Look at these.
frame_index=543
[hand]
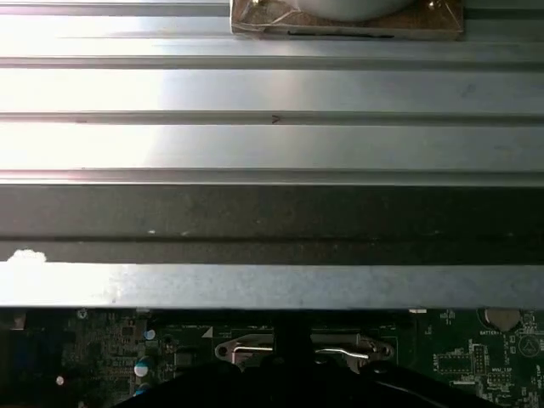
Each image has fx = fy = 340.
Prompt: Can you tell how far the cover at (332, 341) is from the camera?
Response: 192 mm

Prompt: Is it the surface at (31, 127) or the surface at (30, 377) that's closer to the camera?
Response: The surface at (30, 377)

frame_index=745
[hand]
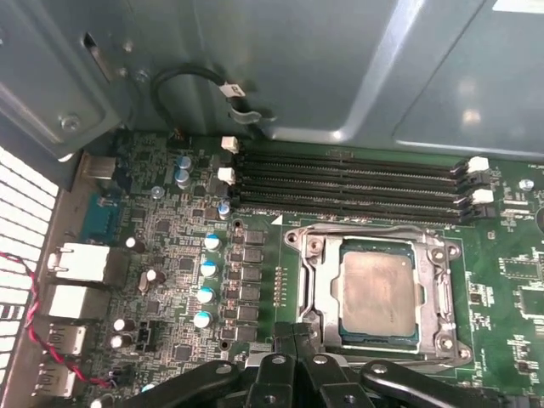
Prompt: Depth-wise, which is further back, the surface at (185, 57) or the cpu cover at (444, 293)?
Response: The cpu cover at (444, 293)

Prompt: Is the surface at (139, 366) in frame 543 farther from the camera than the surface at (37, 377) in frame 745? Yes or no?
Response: Yes

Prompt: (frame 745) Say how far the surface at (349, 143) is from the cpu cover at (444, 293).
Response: 103 mm

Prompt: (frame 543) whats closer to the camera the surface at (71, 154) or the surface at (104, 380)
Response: The surface at (104, 380)

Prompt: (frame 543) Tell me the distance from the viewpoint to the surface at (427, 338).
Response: 195 mm

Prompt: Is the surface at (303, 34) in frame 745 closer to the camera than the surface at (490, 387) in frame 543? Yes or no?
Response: Yes

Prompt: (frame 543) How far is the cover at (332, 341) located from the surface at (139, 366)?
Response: 108 mm

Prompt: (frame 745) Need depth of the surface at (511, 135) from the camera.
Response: 195 mm

